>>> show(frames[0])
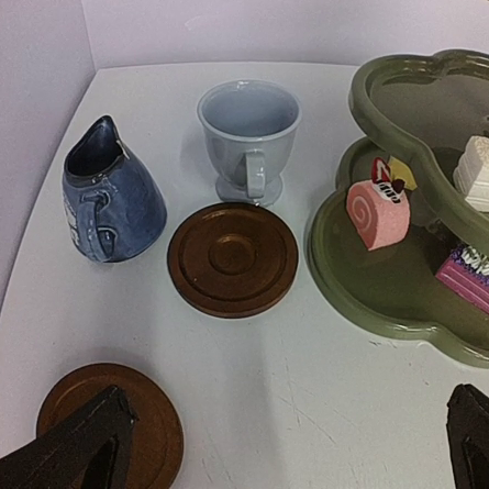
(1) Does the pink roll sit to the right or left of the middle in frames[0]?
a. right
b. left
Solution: a
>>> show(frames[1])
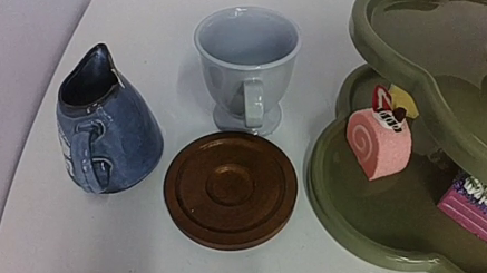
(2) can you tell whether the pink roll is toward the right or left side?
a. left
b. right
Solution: b
